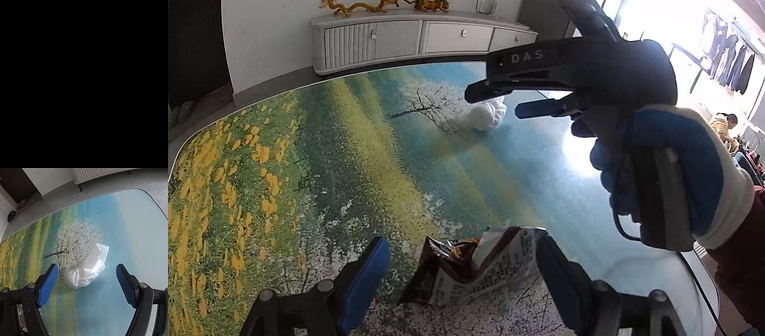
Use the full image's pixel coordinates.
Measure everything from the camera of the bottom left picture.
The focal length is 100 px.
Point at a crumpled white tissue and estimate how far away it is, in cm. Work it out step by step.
Position in the image: (87, 273)
Edge pixels: (82, 259), (96, 277)
Size in pixels = sqrt((96 - 82)**2 + (277 - 259)**2) = 23 px
Real size ~ 3.0 cm
Depth = focal length * real size / size in pixels = 100 * 3.0 / 23 = 13.0 cm
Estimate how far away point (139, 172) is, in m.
1.034
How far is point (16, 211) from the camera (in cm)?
184.1
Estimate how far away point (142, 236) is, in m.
0.144
